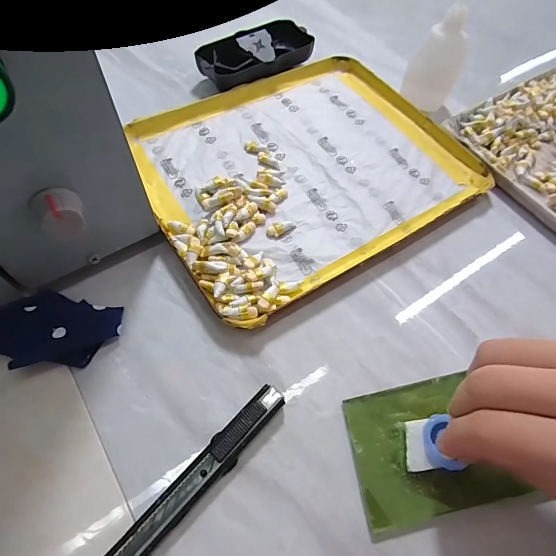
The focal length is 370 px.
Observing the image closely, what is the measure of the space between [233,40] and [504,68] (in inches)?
11.18

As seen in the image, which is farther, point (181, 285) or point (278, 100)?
point (278, 100)

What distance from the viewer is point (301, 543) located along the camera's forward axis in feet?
0.598

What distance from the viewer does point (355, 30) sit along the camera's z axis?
1.371 ft

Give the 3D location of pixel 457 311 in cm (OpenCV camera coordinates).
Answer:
(12.1, 2.2, 25.0)

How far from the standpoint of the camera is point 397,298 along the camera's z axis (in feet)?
0.827

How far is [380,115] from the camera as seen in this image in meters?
0.334

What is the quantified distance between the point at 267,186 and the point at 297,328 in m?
0.117

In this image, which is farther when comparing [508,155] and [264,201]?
[508,155]

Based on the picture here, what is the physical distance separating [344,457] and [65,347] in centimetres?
17.2

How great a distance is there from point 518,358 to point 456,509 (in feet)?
0.304

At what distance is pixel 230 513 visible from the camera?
18.7 centimetres

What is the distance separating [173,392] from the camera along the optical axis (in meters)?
0.215

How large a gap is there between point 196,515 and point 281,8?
50.2 centimetres

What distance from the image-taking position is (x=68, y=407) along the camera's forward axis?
208 millimetres

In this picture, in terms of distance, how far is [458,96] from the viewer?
370mm

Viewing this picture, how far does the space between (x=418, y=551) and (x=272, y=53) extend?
0.389m

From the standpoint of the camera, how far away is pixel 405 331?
24.1 cm

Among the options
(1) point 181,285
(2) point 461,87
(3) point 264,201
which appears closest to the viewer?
(1) point 181,285

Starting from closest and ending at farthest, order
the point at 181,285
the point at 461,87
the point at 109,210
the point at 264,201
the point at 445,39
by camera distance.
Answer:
the point at 109,210 < the point at 181,285 < the point at 264,201 < the point at 445,39 < the point at 461,87

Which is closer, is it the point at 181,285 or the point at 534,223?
the point at 181,285

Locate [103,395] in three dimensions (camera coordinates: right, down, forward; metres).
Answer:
(-0.100, 0.067, 0.212)

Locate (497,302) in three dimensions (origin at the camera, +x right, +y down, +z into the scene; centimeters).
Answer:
(15.0, 1.7, 25.3)
